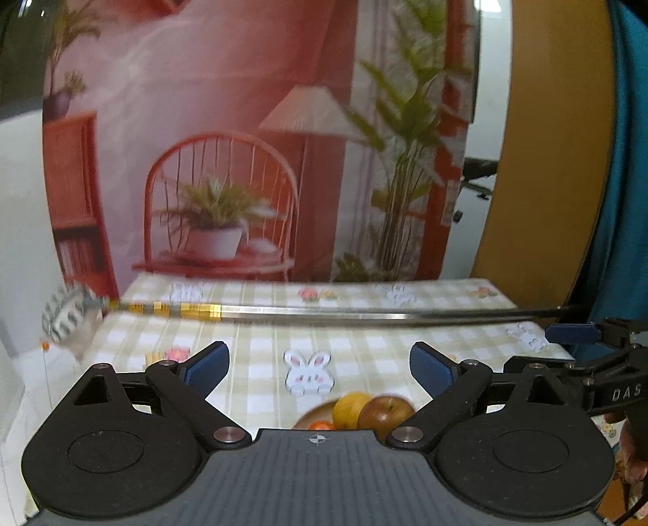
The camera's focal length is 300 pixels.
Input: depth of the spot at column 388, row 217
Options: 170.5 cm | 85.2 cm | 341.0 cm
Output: 85.2 cm
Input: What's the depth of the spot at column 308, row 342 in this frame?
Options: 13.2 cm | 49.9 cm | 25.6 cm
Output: 49.9 cm
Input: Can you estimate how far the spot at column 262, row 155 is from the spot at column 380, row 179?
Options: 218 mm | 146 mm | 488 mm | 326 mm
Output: 326 mm
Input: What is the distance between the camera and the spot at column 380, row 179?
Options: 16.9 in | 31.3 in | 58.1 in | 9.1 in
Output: 31.3 in
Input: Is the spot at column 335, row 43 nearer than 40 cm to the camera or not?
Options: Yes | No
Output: No
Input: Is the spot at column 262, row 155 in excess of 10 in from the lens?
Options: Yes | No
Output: Yes
